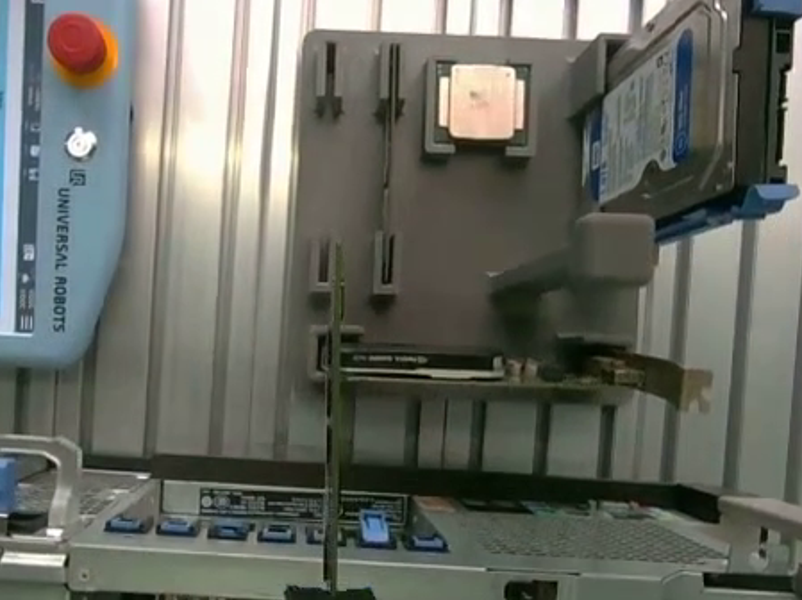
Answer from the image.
1. Quick check: the red stop button at (75, 38) wider than 2.3 inches?
No
2. Do you think the red stop button at (75, 38) or the hard drive at (683, 141) is closer to the camera? Tell me briefly.
Going with the hard drive.
